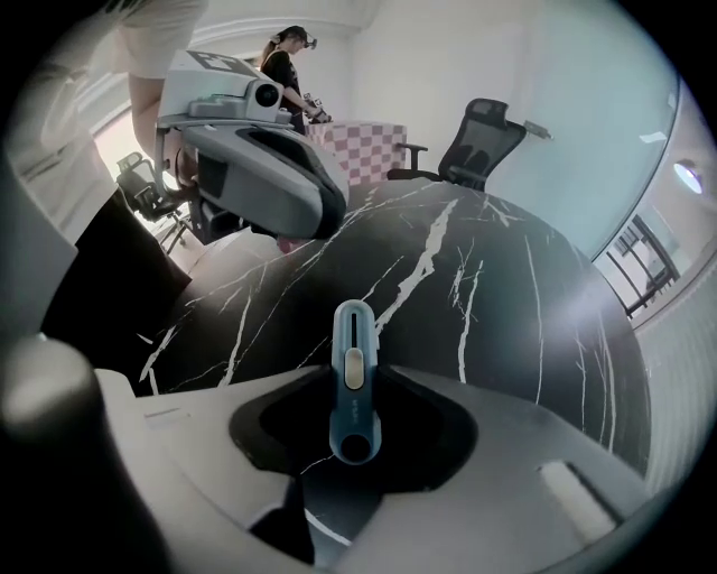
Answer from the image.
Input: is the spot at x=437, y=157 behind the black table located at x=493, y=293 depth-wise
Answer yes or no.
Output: Yes
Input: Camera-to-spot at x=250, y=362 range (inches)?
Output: 4.5 in
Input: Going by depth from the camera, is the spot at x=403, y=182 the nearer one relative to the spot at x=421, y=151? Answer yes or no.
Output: Yes
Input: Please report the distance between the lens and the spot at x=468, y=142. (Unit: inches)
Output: 33.8 in
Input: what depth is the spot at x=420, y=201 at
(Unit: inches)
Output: 10.4 in
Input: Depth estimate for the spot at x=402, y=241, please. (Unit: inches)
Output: 7.8 in
